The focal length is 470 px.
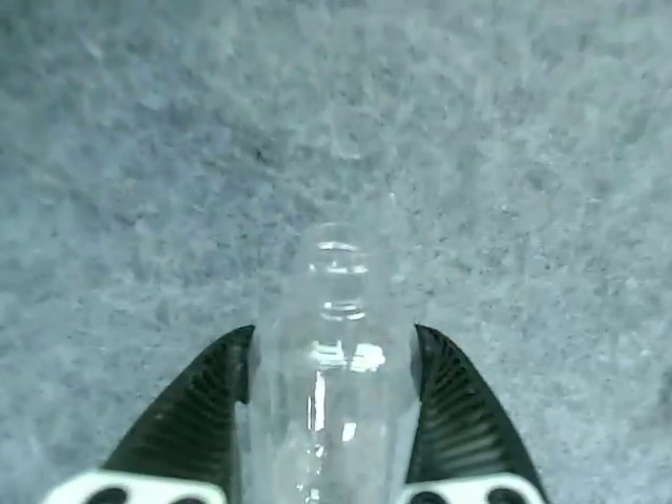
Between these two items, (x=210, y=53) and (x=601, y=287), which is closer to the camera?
(x=210, y=53)

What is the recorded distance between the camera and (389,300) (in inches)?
5.28

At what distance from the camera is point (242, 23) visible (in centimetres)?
12.2

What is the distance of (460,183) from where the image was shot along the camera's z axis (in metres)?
0.138

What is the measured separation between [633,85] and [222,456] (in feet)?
0.478

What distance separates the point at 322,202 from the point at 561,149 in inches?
2.83

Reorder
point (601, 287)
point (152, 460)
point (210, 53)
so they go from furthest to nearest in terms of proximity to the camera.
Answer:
point (601, 287), point (210, 53), point (152, 460)

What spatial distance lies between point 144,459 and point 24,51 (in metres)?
0.104

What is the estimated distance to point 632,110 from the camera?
5.50 inches

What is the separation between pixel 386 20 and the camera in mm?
126

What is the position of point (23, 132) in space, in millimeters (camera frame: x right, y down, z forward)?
(-83, -31, 122)

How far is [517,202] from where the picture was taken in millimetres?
142

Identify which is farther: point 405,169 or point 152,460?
point 405,169

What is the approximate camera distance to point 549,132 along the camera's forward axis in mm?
138

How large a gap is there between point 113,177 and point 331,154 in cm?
5.8

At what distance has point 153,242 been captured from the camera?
131 mm

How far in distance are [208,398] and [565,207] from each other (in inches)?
4.49

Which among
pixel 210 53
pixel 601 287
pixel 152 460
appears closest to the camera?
pixel 152 460

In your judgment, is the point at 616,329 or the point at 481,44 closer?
the point at 481,44

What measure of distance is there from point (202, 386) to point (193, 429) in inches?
0.45

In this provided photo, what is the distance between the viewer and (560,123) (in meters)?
0.138

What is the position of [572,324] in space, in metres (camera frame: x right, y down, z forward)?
(0.072, 0.023, 0.153)

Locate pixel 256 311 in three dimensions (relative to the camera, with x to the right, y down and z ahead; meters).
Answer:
(-0.027, 0.017, 0.139)
